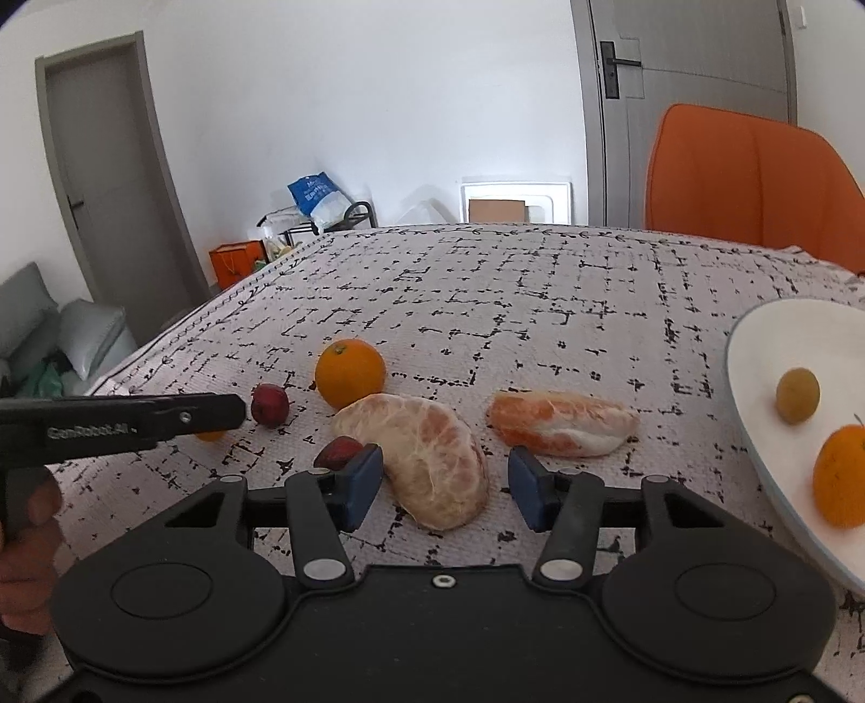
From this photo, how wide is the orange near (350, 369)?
1.5 inches
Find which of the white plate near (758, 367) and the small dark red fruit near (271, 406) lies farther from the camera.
the small dark red fruit
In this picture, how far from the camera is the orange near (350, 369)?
7.7 inches
